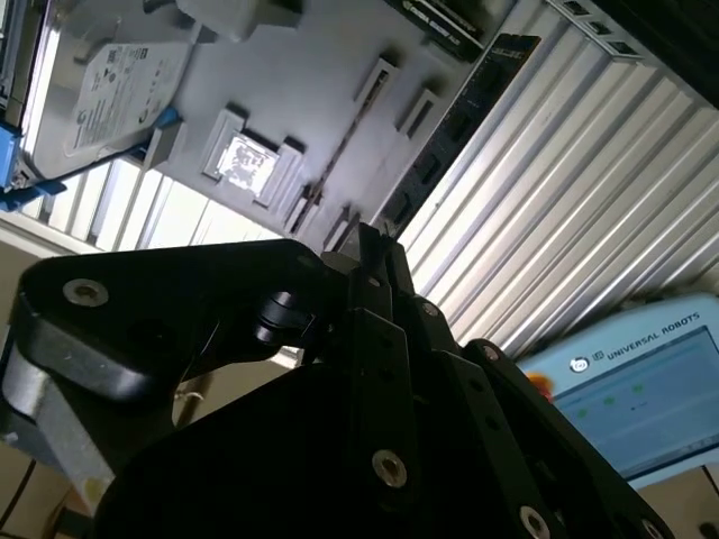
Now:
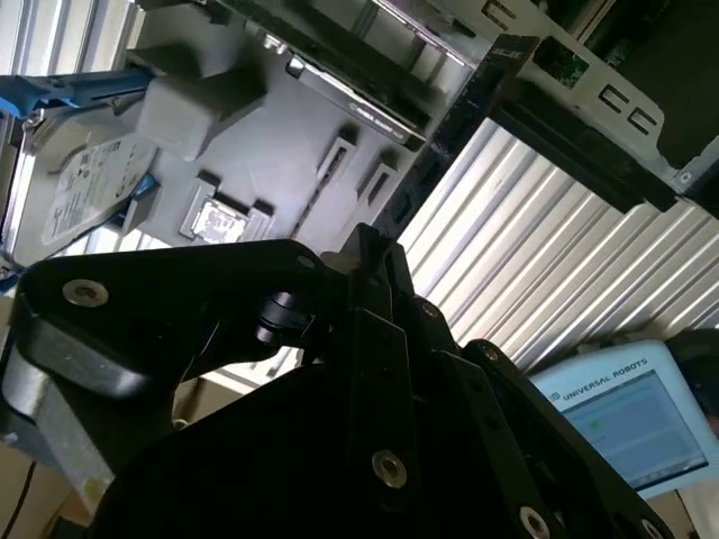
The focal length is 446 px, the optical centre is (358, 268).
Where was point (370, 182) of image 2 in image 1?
[410, 115]
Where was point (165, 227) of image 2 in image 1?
[188, 167]
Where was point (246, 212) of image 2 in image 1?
[276, 150]
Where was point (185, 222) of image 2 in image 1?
[210, 162]
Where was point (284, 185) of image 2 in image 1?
[317, 121]
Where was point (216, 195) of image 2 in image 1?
[244, 131]
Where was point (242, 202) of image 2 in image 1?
[271, 140]
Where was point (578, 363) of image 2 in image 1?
[622, 320]
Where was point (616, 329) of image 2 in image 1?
[664, 284]
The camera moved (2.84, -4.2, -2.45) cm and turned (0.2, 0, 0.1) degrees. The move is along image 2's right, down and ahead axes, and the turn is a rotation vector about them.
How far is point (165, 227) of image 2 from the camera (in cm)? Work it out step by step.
Match in image 1: (188, 167)
Lens distortion: small
Without the rotation = (188, 167) rotated by (-0.2, 0, -0.1) degrees = (188, 169)
Shift in y = 169 - 227 = -58 px
Pixels from centre = 169 - 268 = -99 px
Depth = (focal length * move down - pixels from centre * move ahead) / shift = (446 * (-4.2) - (-99) * (-2.45)) / (-58) = (-1873.2 - 242.55) / (-58) = -2115.75 / (-58) = 36.5 cm
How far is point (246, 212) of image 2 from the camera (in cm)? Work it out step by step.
Match in image 1: (276, 150)
Lens distortion: small
Without the rotation = (276, 150) rotated by (-0.2, 0, -0.1) degrees = (276, 152)
Shift in y = 152 - 212 = -60 px
Pixels from centre = 152 - 268 = -116 px
Depth = (focal length * move down - pixels from centre * move ahead) / shift = (446 * (-4.2) - (-116) * (-2.45)) / (-60) = (-1873.2 - 284.2) / (-60) = -2157.4 / (-60) = 36.0 cm
